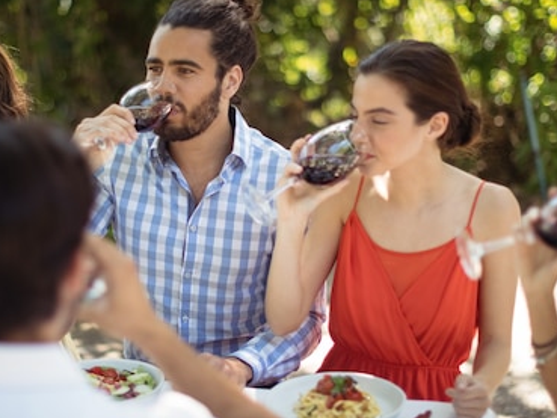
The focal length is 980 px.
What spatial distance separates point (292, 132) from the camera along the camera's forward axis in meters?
8.70

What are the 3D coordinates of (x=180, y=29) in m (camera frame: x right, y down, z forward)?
(-0.32, -0.59, 3.19)

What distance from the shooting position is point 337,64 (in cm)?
854

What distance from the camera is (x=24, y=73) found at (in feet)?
23.6

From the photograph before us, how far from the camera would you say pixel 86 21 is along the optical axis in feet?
24.3

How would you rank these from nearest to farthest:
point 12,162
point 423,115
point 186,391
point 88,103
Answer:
point 12,162, point 186,391, point 423,115, point 88,103

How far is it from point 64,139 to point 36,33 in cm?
606

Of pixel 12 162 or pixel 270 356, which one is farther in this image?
pixel 270 356

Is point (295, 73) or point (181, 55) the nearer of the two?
point (181, 55)

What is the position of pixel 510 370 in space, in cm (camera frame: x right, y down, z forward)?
(118, 82, 504)

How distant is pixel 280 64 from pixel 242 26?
5.23 metres

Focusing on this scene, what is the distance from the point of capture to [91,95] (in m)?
7.76

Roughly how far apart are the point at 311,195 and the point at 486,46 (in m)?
5.14

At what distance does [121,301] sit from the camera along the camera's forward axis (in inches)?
60.7

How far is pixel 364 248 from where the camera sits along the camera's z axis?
9.60 feet

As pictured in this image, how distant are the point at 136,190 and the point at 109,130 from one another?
0.53m

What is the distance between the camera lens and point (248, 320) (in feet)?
10.4

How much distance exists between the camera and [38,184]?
49.4 inches

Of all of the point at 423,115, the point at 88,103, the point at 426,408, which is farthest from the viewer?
the point at 88,103

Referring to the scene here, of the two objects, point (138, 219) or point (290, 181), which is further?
point (138, 219)

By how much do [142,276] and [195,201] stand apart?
306mm

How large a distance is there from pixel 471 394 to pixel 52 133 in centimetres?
127

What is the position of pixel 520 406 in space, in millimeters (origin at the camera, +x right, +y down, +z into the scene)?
(1127, 924, 4622)
